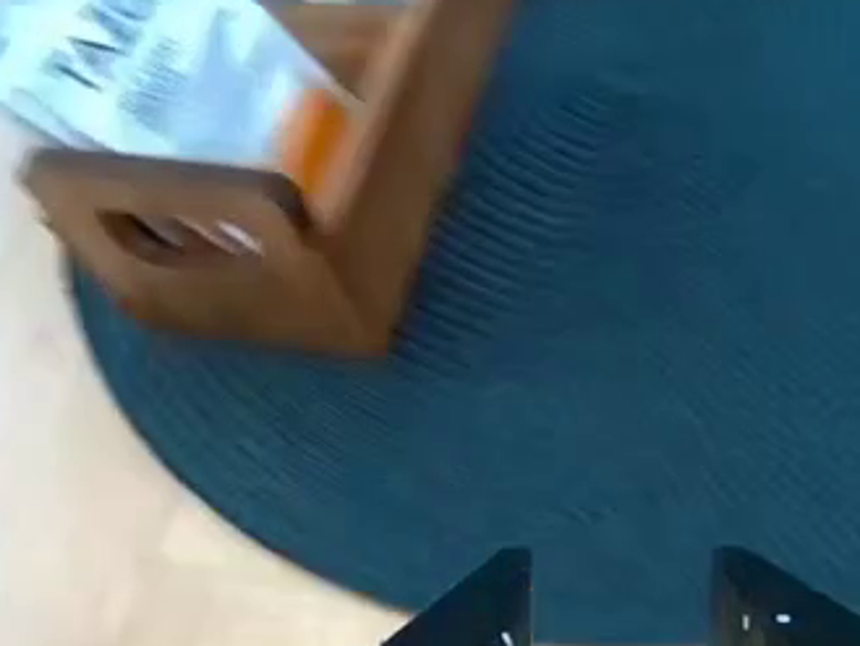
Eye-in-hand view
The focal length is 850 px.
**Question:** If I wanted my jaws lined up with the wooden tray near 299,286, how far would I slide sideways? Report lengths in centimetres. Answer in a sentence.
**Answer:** The left-right offset of the wooden tray near 299,286 with respect to the end effector is 6.6 centimetres to the left.

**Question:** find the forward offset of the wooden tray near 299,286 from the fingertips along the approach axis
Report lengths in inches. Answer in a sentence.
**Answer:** Along where the gripper points, the separation between its tips and the wooden tray near 299,286 is 4.6 inches.

